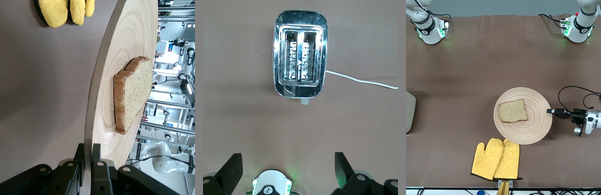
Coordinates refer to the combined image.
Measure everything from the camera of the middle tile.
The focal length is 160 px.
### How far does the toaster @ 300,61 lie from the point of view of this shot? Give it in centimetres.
Its depth is about 44.9 centimetres.

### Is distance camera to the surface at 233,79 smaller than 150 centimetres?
yes

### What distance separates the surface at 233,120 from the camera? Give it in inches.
26.6 inches.

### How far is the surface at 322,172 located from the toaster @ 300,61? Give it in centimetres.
Close to 56.0 centimetres.

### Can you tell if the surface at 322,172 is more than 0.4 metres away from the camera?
yes

